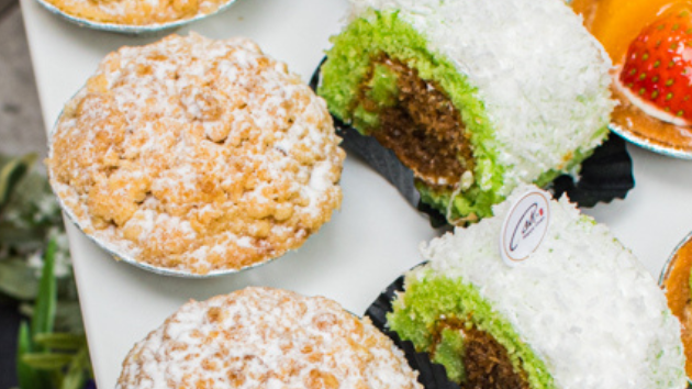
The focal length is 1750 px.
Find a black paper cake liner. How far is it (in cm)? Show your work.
Position in the image: (578, 189)
Edge pixels: (342, 142), (632, 182)
Size in the image = √((632 - 342)² + (182 - 142)²) = 293 px
Physical size ≈ 7.8 cm
Distance from the camera = focal length · physical size / size in the image = 1750 · 7.8 / 293 = 46.6 cm
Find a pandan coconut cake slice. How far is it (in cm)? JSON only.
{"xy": [549, 344], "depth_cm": 40.7}
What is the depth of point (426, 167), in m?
0.46
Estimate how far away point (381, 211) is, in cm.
46.9
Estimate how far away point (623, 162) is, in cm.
46.1
